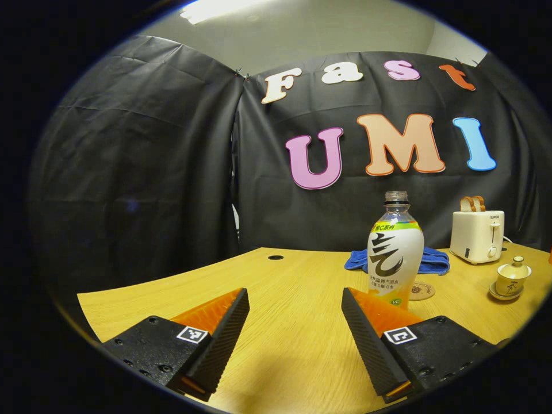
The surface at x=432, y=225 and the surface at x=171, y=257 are 1092 mm apart.
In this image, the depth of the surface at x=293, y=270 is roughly 534 mm.
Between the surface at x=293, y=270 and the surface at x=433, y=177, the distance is 677 mm.
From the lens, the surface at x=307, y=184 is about 817 mm away.
